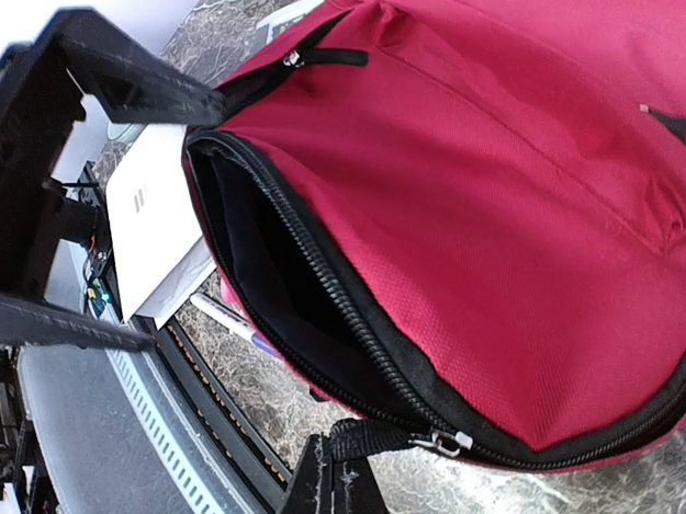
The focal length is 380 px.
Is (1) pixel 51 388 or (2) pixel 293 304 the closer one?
(2) pixel 293 304

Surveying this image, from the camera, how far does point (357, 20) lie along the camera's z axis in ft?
0.732

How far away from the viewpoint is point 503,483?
0.180m

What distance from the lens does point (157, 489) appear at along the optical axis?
30.9 centimetres

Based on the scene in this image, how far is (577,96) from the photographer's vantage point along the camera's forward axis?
0.516 feet

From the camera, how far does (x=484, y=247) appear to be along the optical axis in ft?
0.579

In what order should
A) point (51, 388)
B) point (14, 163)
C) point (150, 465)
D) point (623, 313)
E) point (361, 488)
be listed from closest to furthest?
point (361, 488) < point (14, 163) < point (623, 313) < point (150, 465) < point (51, 388)

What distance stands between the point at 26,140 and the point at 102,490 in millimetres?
483

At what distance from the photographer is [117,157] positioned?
0.523 m

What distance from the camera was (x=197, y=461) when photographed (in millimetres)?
291

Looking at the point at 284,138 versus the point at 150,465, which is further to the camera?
the point at 150,465

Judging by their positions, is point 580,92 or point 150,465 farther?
point 150,465

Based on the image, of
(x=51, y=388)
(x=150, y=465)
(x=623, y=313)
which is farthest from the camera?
(x=51, y=388)

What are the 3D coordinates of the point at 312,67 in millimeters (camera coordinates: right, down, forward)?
(-21, -133, 241)

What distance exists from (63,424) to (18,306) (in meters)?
0.565

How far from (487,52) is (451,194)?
87mm

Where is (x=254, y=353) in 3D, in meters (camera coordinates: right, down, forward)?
(-0.071, 0.077, 0.289)

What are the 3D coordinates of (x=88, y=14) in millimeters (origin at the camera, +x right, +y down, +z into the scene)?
(-97, -94, 100)

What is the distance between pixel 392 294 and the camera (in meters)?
0.095

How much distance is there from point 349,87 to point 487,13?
0.101 m

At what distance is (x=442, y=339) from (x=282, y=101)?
20.2cm

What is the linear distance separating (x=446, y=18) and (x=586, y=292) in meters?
0.166

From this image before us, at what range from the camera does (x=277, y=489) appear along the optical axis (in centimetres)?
24.8
